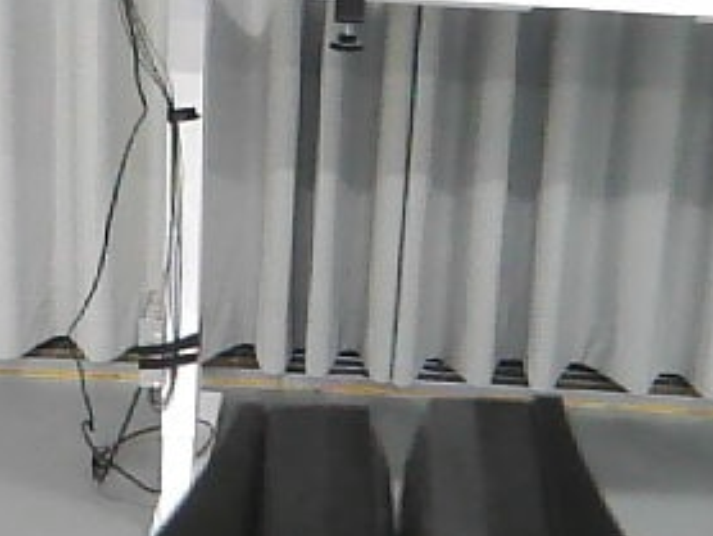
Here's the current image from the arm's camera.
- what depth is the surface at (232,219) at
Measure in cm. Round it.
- about 213 centimetres
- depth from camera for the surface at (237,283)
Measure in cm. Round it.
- about 218 centimetres
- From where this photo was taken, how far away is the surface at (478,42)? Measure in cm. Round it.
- about 199 centimetres
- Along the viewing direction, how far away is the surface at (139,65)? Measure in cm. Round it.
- about 198 centimetres
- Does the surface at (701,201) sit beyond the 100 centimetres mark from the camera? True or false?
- true
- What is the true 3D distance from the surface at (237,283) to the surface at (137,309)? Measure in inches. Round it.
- about 7 inches
